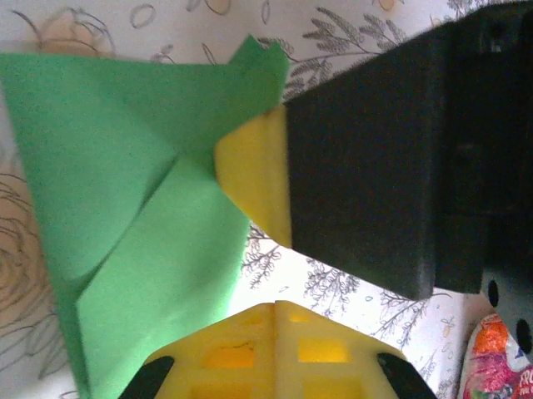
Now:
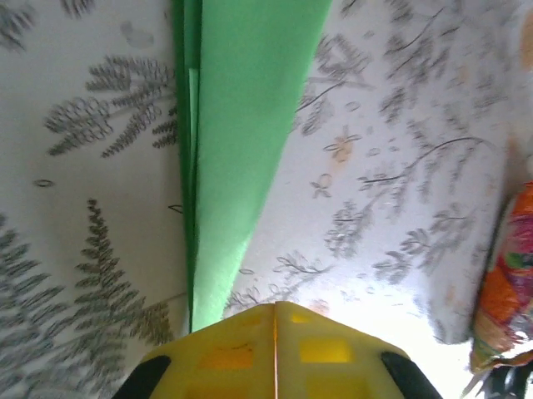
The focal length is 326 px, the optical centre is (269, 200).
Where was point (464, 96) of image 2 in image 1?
hidden
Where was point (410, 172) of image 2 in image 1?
hidden
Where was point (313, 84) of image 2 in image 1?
hidden
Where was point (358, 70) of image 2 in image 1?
hidden
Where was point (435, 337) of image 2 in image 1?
out of view
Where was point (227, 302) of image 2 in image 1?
out of view
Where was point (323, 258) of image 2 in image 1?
out of view
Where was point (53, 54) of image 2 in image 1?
out of view
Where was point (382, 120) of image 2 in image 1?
hidden
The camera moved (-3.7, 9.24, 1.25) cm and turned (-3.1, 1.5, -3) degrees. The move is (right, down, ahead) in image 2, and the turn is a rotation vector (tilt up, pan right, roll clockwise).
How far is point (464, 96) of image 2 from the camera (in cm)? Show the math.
In image 1: hidden, so can't triangulate
Depth by eye ≈ 17.5 cm
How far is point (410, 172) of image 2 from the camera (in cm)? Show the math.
In image 1: hidden, so can't triangulate
Depth by eye ≈ 15.6 cm
